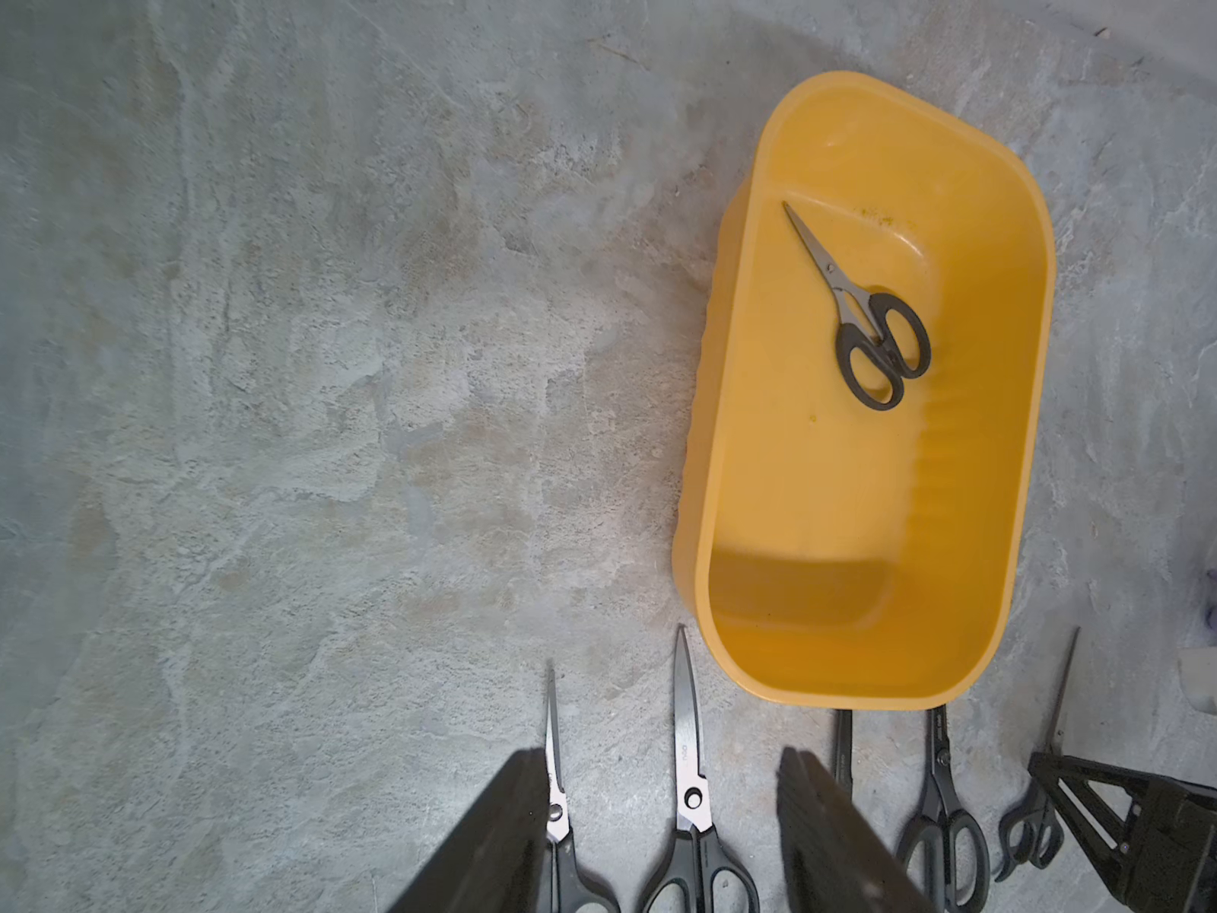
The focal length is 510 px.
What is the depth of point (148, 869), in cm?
19.4
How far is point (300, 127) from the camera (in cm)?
20.0
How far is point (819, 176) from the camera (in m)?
0.26
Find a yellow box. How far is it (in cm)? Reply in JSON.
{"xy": [851, 511], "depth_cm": 28.4}
